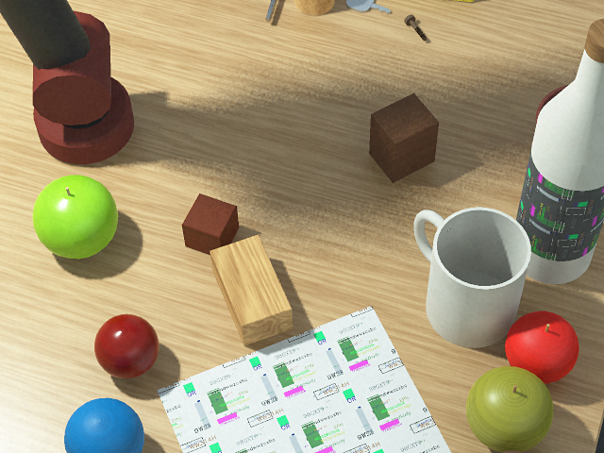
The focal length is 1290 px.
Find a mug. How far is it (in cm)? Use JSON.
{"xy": [475, 260], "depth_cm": 119.0}
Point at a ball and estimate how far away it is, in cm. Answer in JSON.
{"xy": [126, 346], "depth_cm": 111.0}
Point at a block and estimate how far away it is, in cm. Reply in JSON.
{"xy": [251, 290], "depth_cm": 115.8}
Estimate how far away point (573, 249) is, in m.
1.150
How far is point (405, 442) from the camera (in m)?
1.113
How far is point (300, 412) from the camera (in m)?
1.131
